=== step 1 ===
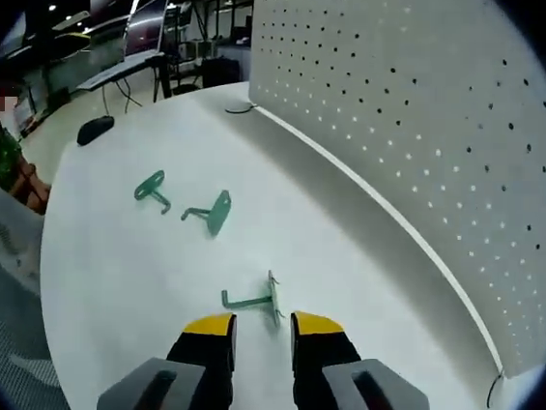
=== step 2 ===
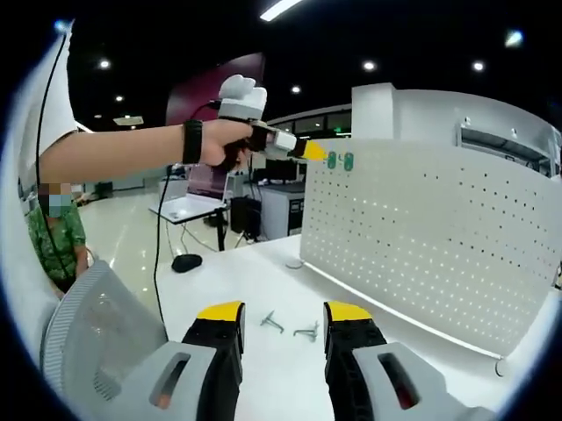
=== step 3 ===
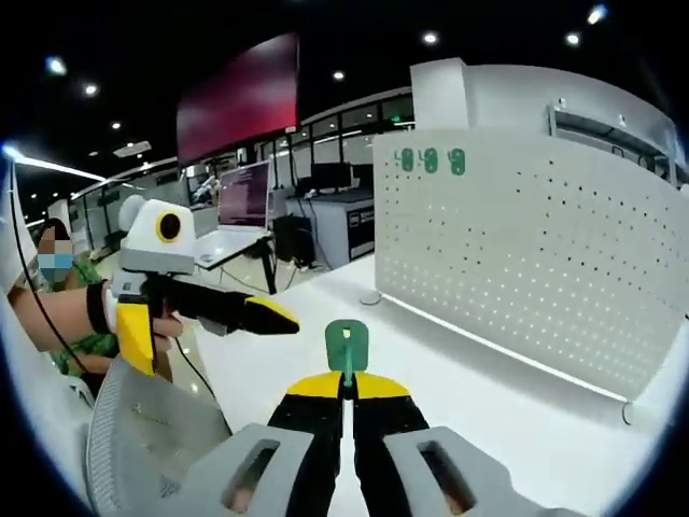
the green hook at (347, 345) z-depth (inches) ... 5.0
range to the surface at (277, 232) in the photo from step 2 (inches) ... 102.3
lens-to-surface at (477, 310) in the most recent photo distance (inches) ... 14.4
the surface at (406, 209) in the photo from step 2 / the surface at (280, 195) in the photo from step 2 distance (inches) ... 86.9
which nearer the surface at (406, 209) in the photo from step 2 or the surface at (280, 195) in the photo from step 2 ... surface at (406, 209) in the photo from step 2
